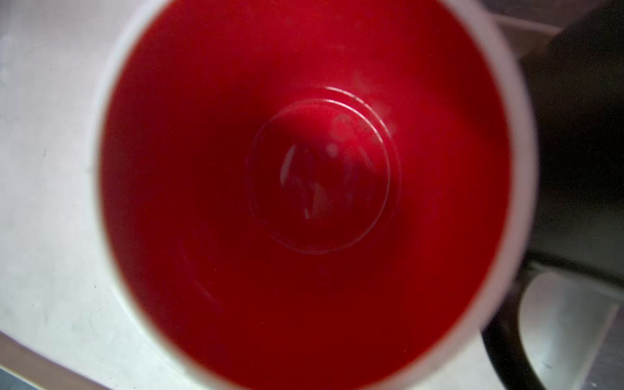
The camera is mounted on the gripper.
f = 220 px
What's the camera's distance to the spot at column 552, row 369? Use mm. 108 mm
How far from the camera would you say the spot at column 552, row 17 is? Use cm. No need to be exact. 10 cm
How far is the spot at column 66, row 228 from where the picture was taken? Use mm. 151 mm
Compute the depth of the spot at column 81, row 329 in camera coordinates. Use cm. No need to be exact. 15 cm
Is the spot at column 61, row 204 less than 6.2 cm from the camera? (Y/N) N
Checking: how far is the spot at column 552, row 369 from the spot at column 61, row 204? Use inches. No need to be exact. 12 in
